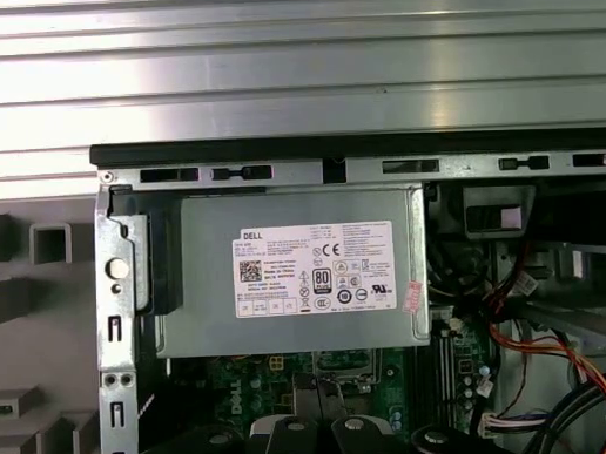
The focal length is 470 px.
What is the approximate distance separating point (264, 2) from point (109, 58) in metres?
0.14

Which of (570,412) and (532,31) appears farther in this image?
(532,31)

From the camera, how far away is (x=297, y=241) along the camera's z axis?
0.730ft

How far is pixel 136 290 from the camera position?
206mm

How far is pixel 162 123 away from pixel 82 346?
0.624ft

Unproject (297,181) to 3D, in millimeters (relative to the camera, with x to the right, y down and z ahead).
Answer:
(-3, -21, 213)

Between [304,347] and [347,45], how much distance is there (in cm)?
26.5

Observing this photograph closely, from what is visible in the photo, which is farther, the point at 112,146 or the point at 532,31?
the point at 532,31

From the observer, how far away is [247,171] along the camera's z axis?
0.21 metres

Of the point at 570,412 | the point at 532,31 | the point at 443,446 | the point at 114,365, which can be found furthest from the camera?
the point at 532,31

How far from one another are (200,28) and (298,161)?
227mm

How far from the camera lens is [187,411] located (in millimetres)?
277

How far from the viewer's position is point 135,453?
0.668 ft

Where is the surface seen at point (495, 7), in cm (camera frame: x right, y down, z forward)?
(16.2, -18.6, 38.8)

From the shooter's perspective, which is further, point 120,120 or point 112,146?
point 120,120

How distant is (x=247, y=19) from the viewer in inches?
14.86

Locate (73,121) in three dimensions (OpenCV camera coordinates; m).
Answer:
(-0.188, -0.086, 0.370)

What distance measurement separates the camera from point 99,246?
0.669 ft

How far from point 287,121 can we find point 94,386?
10.36 inches

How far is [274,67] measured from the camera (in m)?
0.38

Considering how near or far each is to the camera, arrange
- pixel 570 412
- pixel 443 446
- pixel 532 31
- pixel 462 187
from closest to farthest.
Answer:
pixel 443 446, pixel 462 187, pixel 570 412, pixel 532 31

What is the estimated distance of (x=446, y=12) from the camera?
386mm

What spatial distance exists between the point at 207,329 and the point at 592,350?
0.34 m
